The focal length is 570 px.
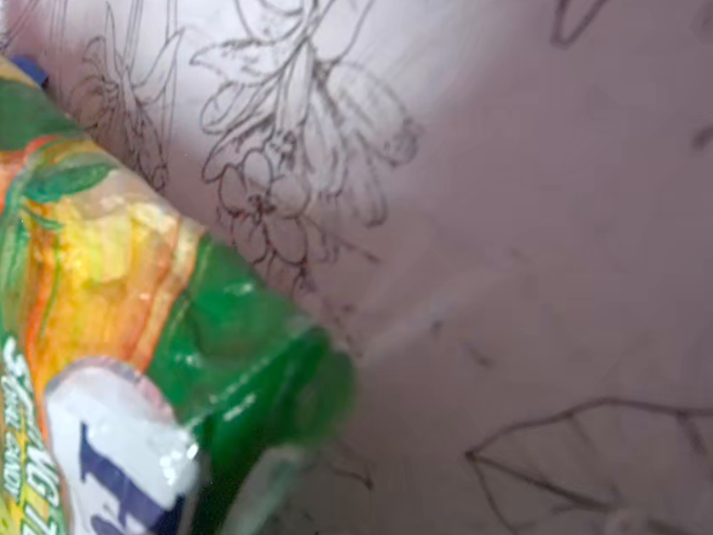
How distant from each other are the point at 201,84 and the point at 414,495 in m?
0.07

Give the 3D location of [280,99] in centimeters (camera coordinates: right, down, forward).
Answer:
(-1.3, -2.6, 9.4)

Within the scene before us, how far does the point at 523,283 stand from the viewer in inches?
3.07

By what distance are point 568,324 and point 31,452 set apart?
0.09 meters

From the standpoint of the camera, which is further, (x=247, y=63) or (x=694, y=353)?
(x=247, y=63)

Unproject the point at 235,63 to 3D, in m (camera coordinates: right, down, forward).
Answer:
(-0.021, -0.034, 0.099)

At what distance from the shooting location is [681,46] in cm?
6.5

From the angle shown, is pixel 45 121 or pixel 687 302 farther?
pixel 45 121

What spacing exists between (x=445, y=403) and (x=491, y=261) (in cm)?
2.0

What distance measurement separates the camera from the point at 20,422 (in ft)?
0.33

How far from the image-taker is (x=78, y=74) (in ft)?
0.43

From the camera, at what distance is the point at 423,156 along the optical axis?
8.2 centimetres

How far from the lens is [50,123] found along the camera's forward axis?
0.11m

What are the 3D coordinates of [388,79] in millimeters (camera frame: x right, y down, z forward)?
(3, -24, 82)

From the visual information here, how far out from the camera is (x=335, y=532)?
0.340 ft

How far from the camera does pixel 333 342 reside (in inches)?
3.80

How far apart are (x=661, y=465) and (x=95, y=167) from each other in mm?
94

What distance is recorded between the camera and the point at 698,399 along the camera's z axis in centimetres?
7.1

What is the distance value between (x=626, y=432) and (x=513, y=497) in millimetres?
16

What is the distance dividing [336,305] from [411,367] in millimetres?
14

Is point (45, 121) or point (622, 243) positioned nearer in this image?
point (622, 243)
